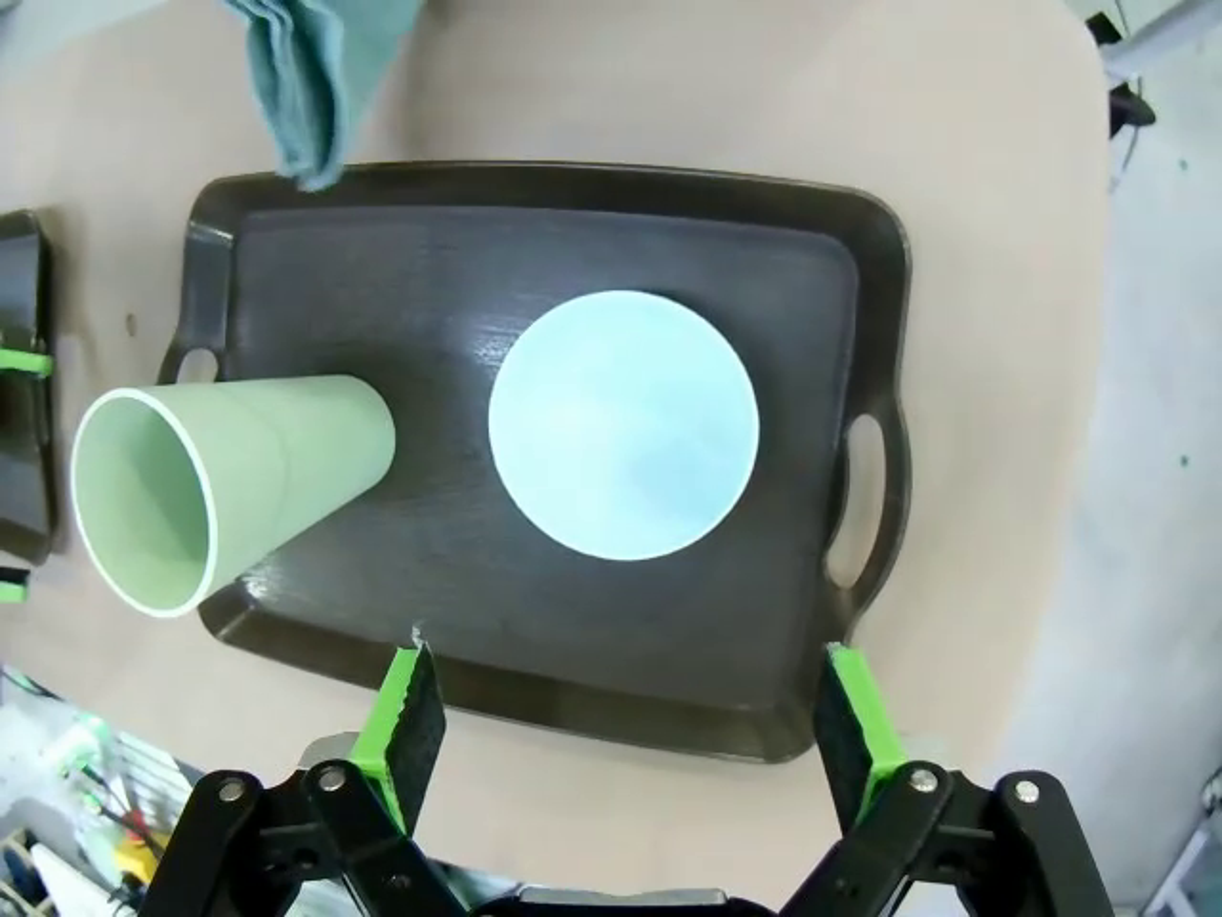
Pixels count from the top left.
Query: Determine whether the light blue bowl is narrower than 8 inches. Return a boolean.
Result: True
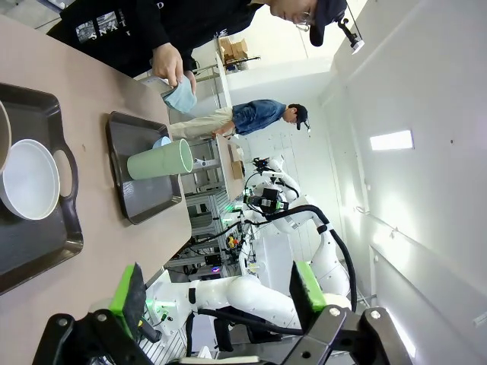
Query: Determine whether the green cup is narrower than 5 inches. Return a boolean.
Result: True
